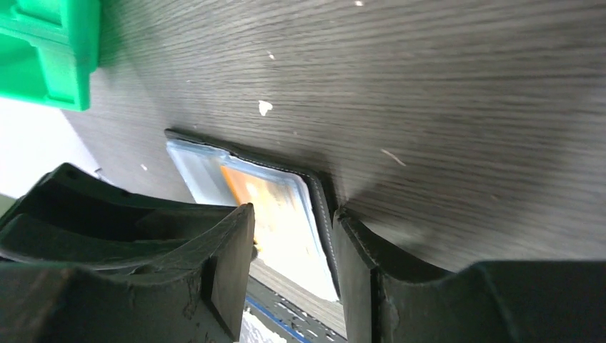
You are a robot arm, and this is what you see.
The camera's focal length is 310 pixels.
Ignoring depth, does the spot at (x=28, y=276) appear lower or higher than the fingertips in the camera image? lower
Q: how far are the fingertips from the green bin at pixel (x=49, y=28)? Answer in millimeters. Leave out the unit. 164
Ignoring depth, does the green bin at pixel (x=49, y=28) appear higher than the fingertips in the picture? yes
